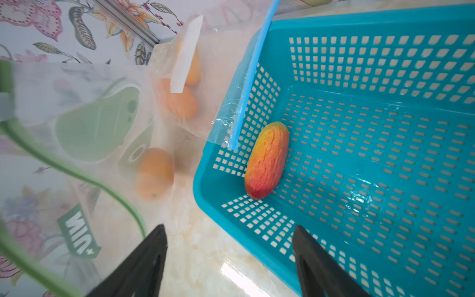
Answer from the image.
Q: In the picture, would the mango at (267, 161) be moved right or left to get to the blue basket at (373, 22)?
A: right
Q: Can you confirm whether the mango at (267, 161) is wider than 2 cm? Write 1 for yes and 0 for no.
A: 1
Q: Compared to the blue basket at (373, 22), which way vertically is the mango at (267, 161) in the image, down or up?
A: down
